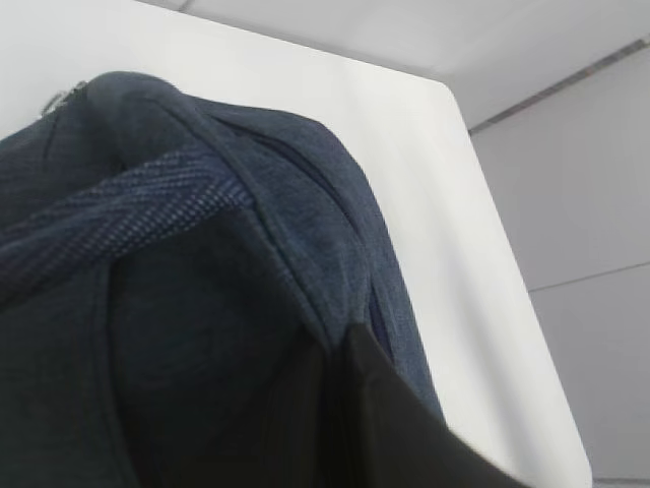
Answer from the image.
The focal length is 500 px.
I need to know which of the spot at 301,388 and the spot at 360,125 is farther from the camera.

The spot at 360,125.

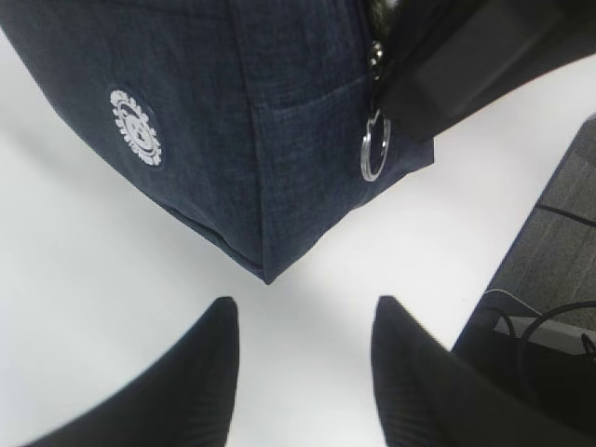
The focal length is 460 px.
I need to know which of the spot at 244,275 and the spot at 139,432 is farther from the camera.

The spot at 244,275.

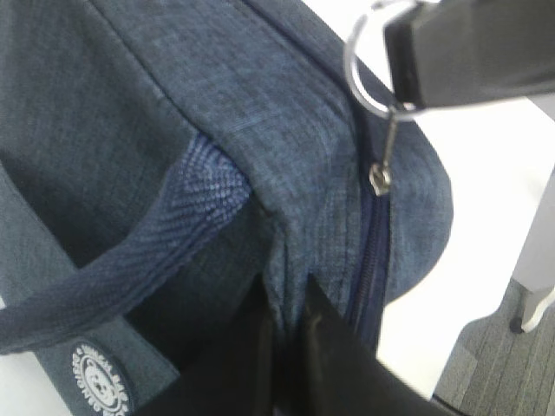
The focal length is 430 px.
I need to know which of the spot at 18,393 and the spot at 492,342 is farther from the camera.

The spot at 492,342.

